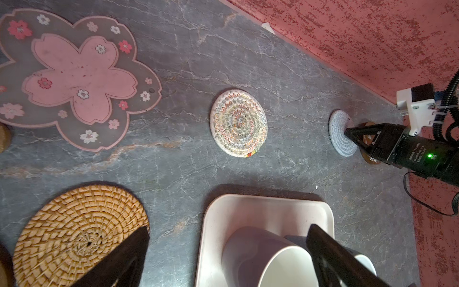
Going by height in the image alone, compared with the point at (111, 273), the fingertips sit higher.
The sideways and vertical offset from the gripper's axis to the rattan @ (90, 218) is 14.2 centimetres to the left and 5.4 centimetres down.
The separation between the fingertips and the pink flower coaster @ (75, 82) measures 22.0 centimetres.
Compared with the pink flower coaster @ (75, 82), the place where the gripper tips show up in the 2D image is lower.
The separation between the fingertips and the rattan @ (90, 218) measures 16.2 centimetres.
